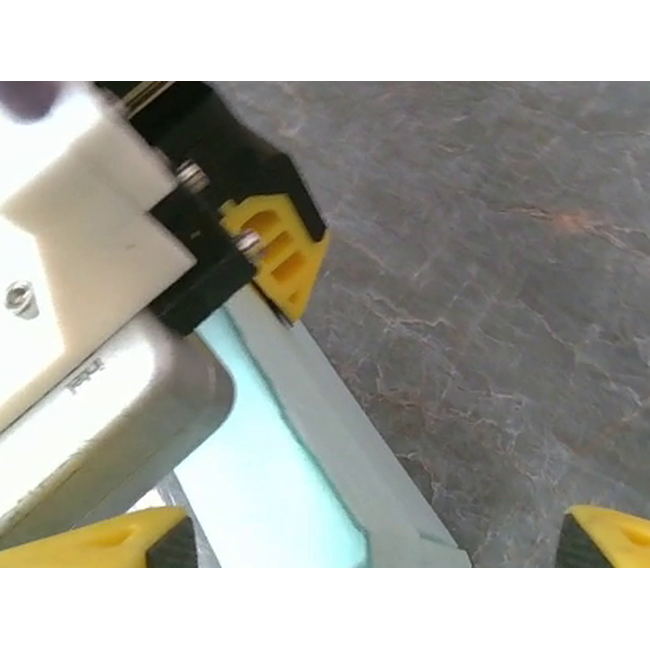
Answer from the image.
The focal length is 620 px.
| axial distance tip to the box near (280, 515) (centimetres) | 4.7 |
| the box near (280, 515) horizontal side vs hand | left |
